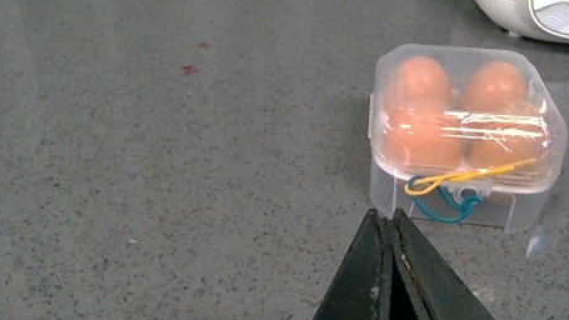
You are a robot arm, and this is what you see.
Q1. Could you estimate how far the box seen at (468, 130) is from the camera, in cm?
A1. 24.4

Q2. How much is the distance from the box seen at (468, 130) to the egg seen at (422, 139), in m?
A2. 0.023

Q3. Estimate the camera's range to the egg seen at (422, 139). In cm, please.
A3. 24.4

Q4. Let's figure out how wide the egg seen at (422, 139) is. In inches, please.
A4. 1.5

